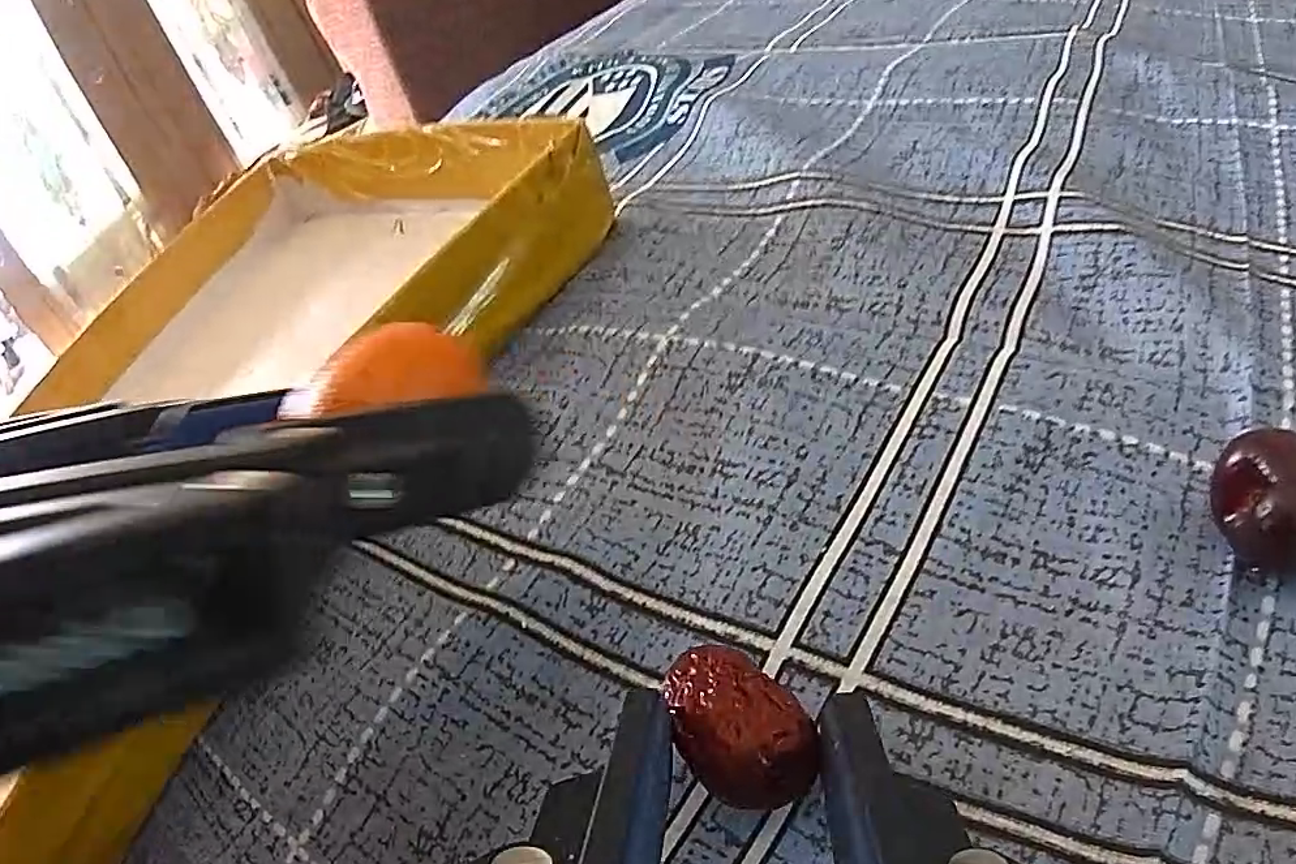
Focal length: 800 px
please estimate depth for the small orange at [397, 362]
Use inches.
4.6 inches.
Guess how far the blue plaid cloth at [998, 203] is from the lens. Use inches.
I'd estimate 8.4 inches.
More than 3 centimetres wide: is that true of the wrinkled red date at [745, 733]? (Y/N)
N
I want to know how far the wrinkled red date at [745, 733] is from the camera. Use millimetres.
Roughly 113 millimetres.
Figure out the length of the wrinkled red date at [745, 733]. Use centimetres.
I'd guess 2.9 centimetres.
